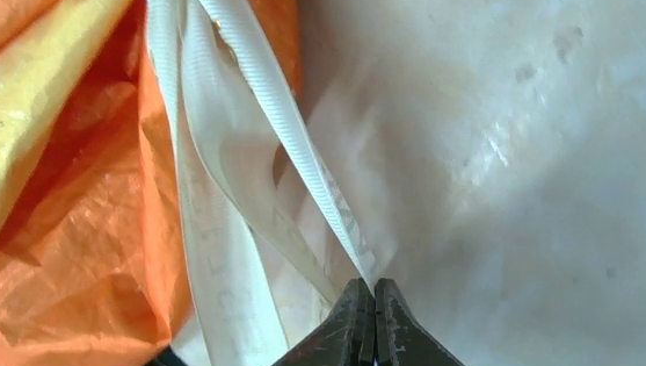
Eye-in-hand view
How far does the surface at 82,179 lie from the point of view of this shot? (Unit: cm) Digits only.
16.3
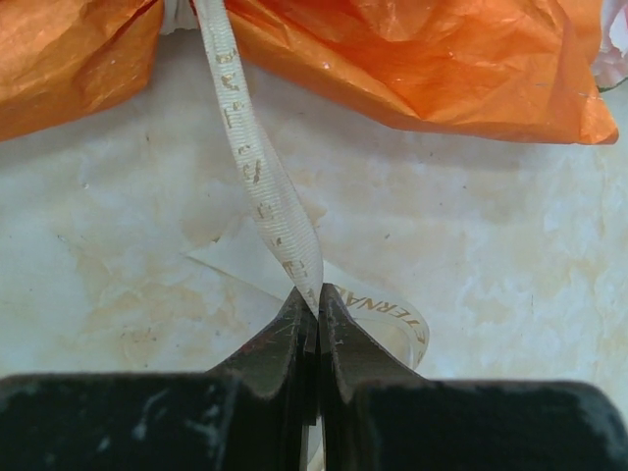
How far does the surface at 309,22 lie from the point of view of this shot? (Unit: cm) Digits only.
14.4
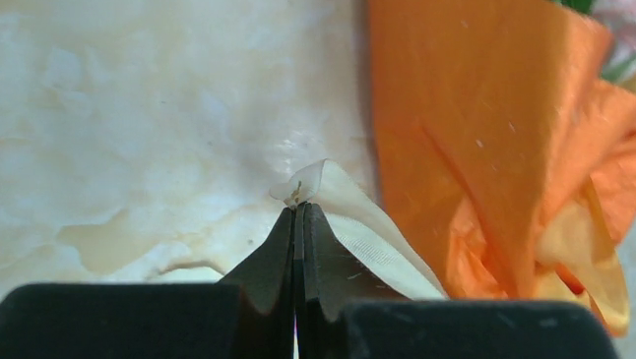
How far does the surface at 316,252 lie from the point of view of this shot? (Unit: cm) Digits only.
10.1
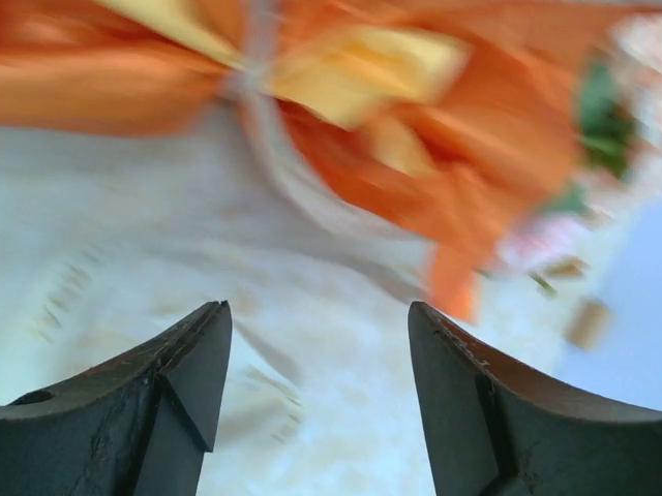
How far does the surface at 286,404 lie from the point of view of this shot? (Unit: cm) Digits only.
29.2
